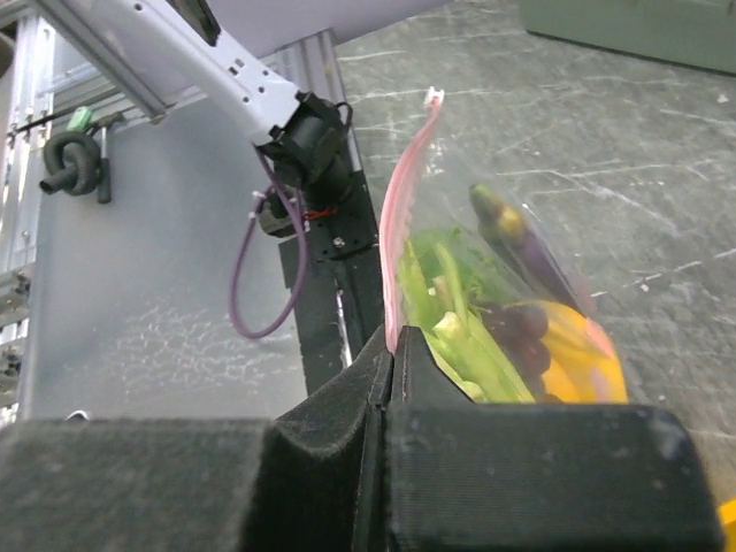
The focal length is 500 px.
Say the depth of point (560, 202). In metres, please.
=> 0.551 metres.
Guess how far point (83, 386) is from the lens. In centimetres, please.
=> 65.9 centimetres.
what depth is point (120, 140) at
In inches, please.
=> 32.7 inches.
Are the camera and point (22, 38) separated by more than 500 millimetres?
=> Yep.
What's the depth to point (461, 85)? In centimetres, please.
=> 66.4 centimetres.
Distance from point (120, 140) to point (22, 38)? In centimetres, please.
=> 44.3 centimetres.
